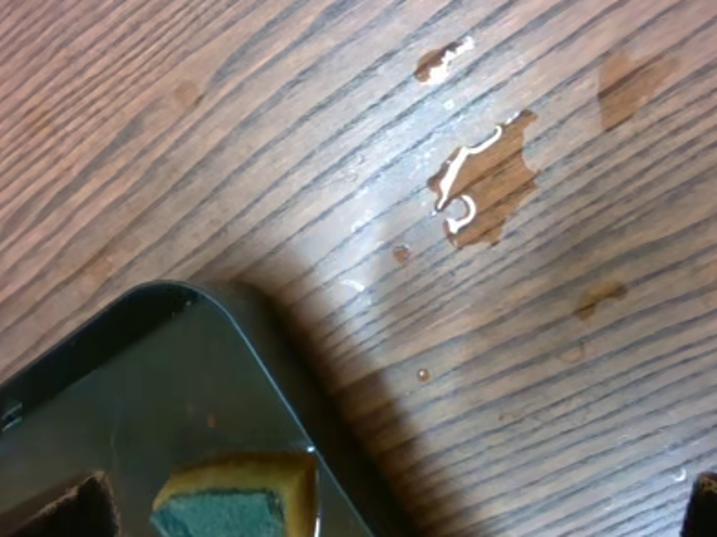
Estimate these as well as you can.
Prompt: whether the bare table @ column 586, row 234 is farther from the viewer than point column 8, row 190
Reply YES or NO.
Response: NO

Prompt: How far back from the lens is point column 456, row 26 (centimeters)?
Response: 18.7cm

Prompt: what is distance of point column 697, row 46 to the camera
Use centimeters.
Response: 17.1cm

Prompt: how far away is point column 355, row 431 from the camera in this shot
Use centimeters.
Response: 21.4cm

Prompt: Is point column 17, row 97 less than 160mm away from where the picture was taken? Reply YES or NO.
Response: NO

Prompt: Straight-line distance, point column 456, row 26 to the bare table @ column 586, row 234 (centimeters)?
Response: 7.8cm

